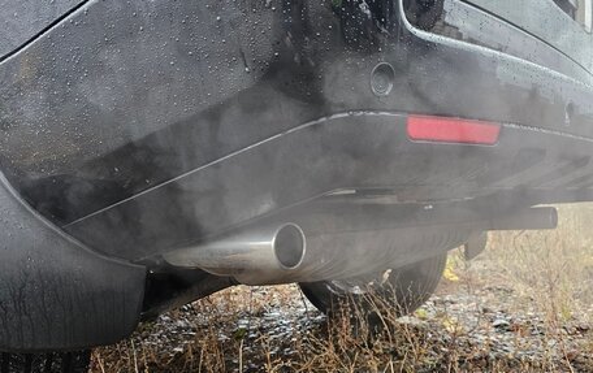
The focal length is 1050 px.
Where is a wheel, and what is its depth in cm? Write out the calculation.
Position in the image: (381, 286)
Opposite edges: (307, 298), (440, 278)
Span in pixels = sqrt((440 - 307)**2 + (298 - 278)**2) = 134 px
Physical span ~ 38.8 cm
Depth = focal length * physical span / span in pixels = 1050 * 38.8 / 134 = 304.0 cm
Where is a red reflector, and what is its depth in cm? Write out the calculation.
Position in the image: (453, 130)
Opposite edges: (407, 126), (498, 134)
Span in pixels = sqrt((498 - 407)**2 + (134 - 126)**2) = 91 px
Physical span ~ 15.5 cm
Depth = focal length * physical span / span in pixels = 1050 * 15.5 / 91 = 178.8 cm
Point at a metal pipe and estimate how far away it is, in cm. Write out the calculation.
Position in the image: (247, 252)
Opposite edges: (165, 260), (306, 246)
Span in pixels = sqrt((306 - 165)**2 + (260 - 246)**2) = 142 px
Physical span ~ 23.7 cm
Depth = focal length * physical span / span in pixels = 1050 * 23.7 / 142 = 175.2 cm
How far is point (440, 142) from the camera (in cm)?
176.5
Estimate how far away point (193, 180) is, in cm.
166.4
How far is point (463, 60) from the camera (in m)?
1.77
